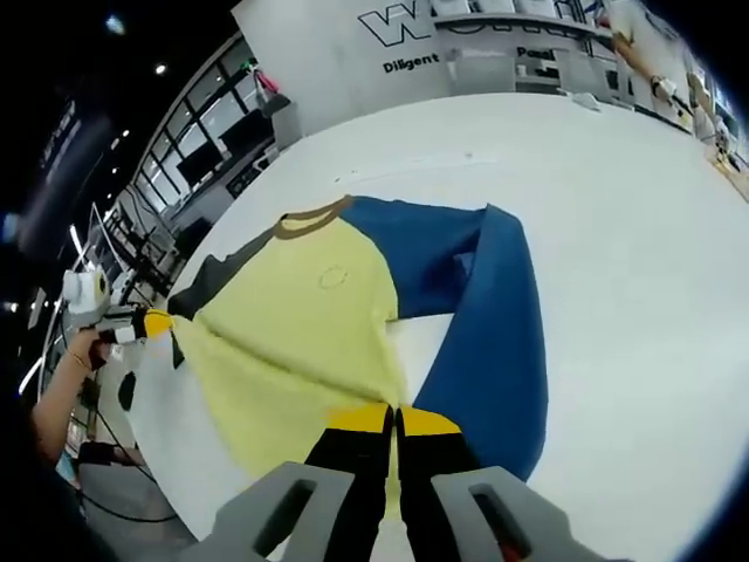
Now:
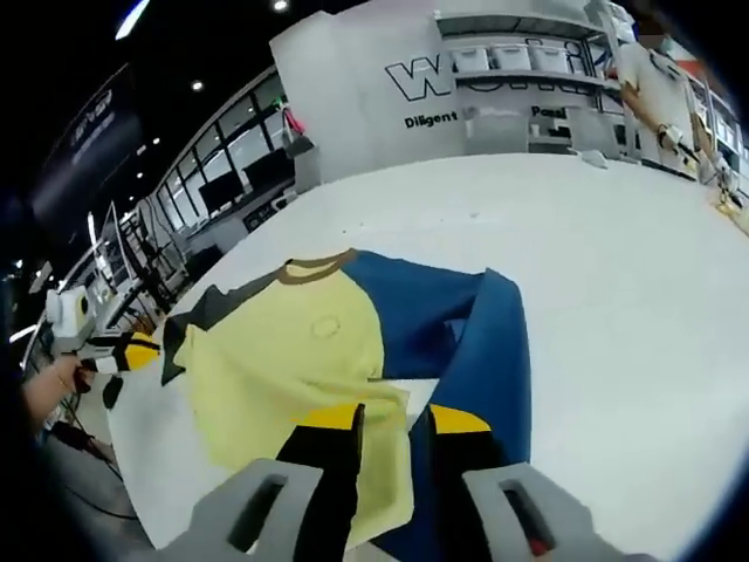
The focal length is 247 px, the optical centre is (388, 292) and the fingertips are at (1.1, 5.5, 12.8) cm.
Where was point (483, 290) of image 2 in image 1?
[488, 226]
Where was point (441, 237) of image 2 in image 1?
[437, 176]
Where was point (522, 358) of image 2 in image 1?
[530, 292]
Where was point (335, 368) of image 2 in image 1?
[348, 317]
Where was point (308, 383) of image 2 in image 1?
[322, 340]
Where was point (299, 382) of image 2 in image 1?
[311, 341]
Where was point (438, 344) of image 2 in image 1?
[449, 280]
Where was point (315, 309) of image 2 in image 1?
[318, 260]
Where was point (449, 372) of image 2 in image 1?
[462, 309]
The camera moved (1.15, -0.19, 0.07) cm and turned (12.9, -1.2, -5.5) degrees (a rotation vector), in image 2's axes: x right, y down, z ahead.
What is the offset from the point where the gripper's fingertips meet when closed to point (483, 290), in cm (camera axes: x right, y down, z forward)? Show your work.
Match in image 1: (488, 226)
Lens distortion: too large to triangulate
Estimated depth: about 18.8 cm
Right of the camera: about 7.6 cm
Down from the camera: about -0.1 cm
Offset = (right, down, depth) - fingertips = (7.6, -0.1, 18.8) - (1.1, 5.5, 12.8) = (6.5, -5.6, 6.0) cm
Between the fingers? no
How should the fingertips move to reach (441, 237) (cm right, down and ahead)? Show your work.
Match in image 1: (437, 176)
Lens distortion: small
With the camera's turn undone = (437, 176) rotated by (-12.9, 1.2, 5.5) degrees = (446, 243)
Disparity in y = 243 - 237 = 6 px, too small to triangulate
Estimated depth: about 33.4 cm
Right of the camera: about 7.4 cm
Down from the camera: about -7.8 cm
Offset = (right, down, depth) - fingertips = (7.4, -7.8, 33.4) - (1.1, 5.5, 12.8) = (6.3, -13.3, 20.6) cm
Between the fingers? no
